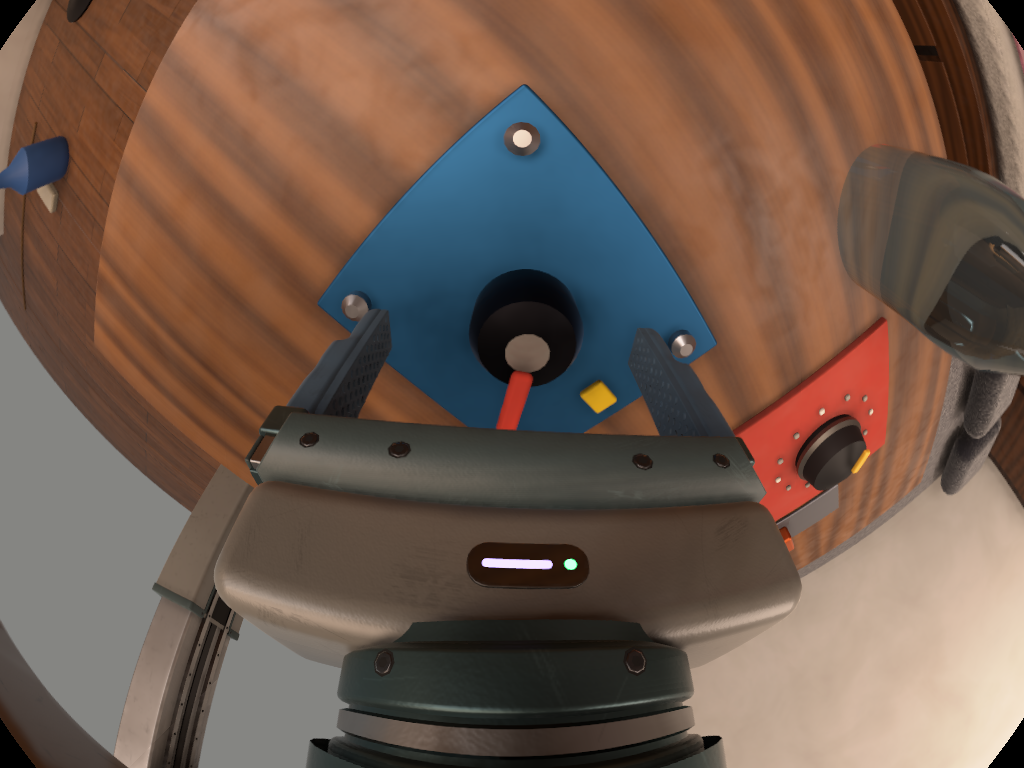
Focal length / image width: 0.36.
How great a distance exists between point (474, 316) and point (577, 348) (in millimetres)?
51

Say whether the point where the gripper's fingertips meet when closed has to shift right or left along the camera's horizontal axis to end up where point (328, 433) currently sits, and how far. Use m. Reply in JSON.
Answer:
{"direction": "left", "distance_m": 0.040}

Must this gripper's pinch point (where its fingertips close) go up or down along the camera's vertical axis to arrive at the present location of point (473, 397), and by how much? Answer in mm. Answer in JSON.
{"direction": "down", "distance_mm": 30}

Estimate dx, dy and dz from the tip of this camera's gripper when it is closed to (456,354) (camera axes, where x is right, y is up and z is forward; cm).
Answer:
(-3.2, -0.5, 4.4)

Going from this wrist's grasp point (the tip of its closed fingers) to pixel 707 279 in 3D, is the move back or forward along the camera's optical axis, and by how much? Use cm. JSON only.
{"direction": "forward", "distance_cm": 2.2}

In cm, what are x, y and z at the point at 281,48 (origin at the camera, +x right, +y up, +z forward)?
(-11.8, 17.2, 10.5)

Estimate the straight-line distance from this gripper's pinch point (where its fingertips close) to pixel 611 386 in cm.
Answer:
8.6

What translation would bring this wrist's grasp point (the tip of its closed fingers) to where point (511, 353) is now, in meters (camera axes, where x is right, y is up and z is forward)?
(-0.001, -0.008, 0.002)

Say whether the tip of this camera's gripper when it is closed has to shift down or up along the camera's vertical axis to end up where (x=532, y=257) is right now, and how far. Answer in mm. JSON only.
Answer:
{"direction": "up", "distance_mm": 41}

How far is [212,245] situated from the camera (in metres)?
0.17

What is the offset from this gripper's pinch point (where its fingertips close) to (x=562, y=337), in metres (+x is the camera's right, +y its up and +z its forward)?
(0.022, 0.000, 0.002)

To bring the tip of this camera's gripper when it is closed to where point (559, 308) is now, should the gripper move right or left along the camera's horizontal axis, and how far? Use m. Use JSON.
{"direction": "right", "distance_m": 0.020}

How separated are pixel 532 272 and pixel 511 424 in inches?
2.94

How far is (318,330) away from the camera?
205 mm

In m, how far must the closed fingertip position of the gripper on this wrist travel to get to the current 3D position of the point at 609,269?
0.06

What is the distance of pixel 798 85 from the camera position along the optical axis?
109mm

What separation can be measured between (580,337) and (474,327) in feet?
0.17

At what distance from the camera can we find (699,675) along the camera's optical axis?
1305 millimetres

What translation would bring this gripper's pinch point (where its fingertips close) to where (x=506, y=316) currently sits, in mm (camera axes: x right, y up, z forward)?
(-3, 8, -4)

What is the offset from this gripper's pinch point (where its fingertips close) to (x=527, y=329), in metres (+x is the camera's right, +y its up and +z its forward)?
(0.006, 0.002, -0.002)
